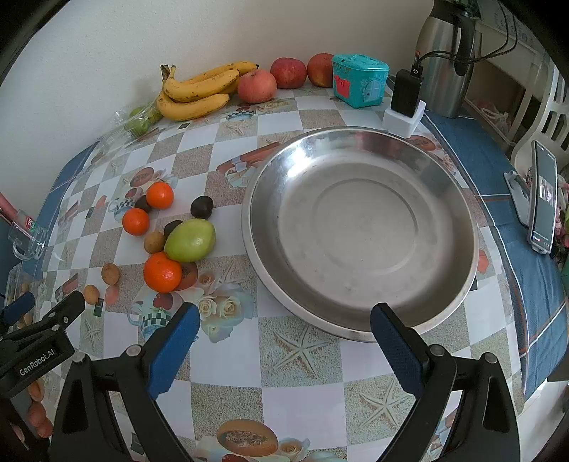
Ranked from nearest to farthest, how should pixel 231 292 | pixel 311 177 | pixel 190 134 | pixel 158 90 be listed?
pixel 231 292, pixel 311 177, pixel 190 134, pixel 158 90

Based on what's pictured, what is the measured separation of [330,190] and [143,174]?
0.292 m

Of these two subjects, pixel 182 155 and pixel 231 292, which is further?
pixel 182 155

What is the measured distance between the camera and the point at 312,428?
5.06 inches

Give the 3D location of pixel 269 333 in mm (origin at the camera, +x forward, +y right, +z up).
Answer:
(170, -11, -74)

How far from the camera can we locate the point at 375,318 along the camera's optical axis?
4.01 inches

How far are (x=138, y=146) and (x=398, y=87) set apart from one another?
0.467 meters

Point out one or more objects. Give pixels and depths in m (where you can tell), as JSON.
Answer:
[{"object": "charger block", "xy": [405, 94], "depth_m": 0.213}, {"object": "teal tin", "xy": [359, 80], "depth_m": 0.252}, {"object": "green fruit", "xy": [190, 240], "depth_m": 0.180}, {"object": "wide steel bowl", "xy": [359, 227], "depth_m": 0.204}, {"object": "stand", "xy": [519, 198]}, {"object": "thermos", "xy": [441, 85]}]

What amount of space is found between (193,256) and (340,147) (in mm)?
203

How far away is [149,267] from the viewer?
17.6cm

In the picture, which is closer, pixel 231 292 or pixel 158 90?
pixel 231 292

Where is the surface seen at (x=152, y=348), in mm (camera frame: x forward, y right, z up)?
(67, -52, -41)

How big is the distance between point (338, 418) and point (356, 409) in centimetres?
1.6

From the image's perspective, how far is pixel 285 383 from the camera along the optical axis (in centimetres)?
15.0

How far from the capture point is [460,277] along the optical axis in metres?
0.143

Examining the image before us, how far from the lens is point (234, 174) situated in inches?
10.05

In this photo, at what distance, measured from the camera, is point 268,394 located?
0.146 metres

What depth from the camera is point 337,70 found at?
266 millimetres
